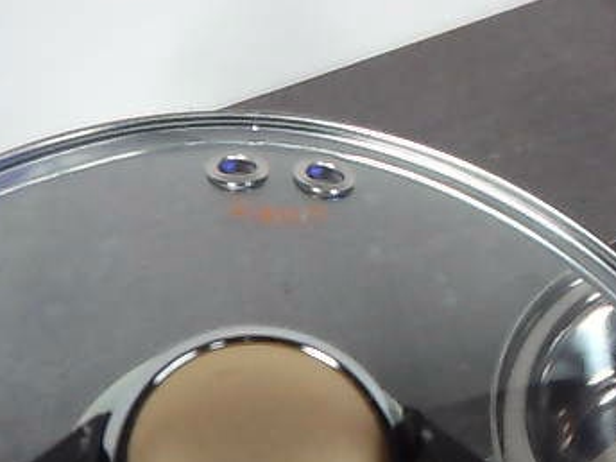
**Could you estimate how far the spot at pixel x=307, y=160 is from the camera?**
20.8 cm

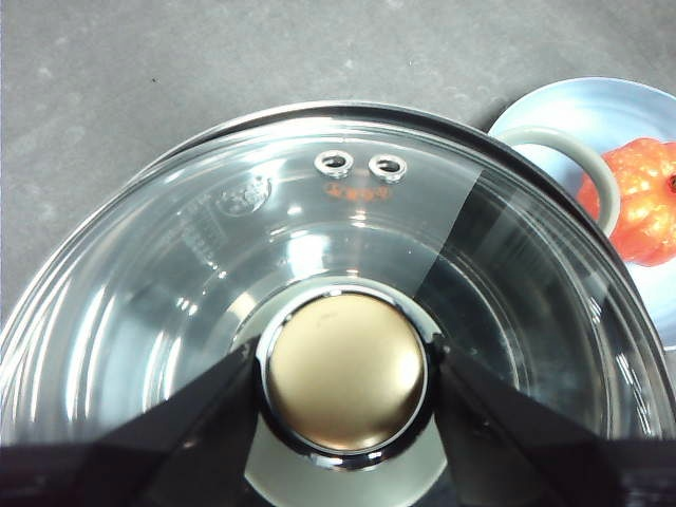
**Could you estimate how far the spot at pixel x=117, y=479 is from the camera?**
6.0 cm

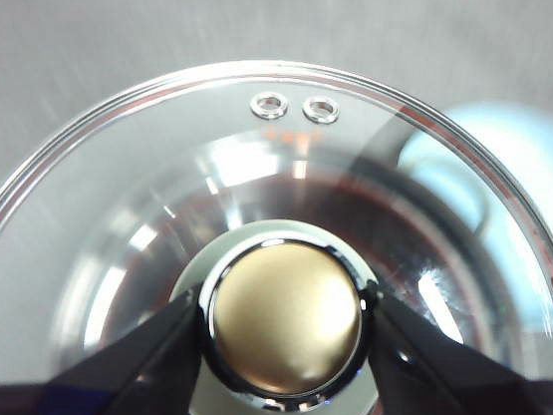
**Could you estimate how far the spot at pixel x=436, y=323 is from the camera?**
16.0 cm

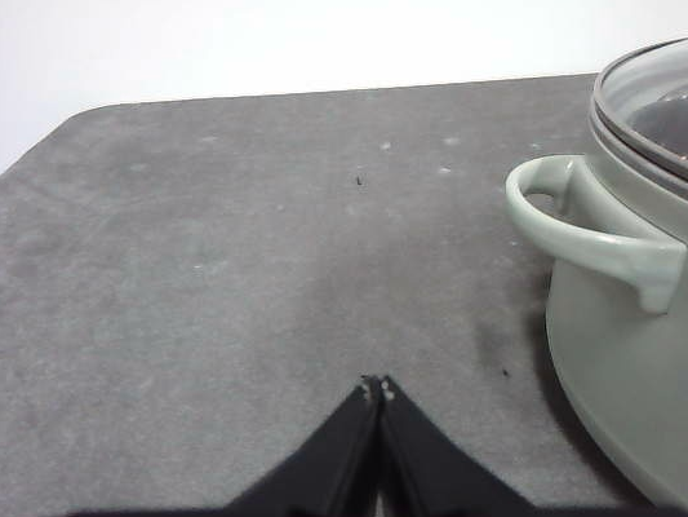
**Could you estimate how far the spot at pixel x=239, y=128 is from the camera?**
65.4 cm

